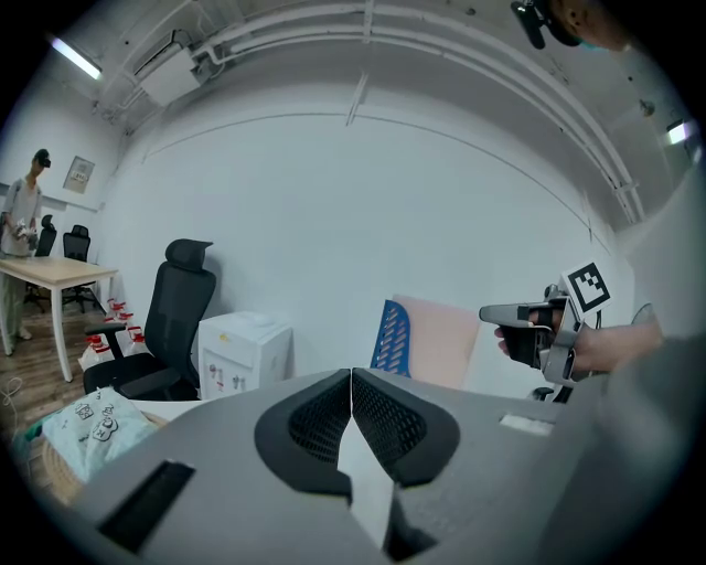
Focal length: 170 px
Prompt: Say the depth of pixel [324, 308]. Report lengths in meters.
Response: 0.796 meters

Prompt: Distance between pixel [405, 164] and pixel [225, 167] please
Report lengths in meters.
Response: 1.182 meters

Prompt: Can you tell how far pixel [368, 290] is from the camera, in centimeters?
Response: 79.0 centimeters

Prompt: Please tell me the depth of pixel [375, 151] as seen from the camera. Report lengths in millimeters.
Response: 816 millimeters

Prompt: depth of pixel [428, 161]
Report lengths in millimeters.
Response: 808 millimeters

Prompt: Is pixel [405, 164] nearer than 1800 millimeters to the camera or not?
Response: yes

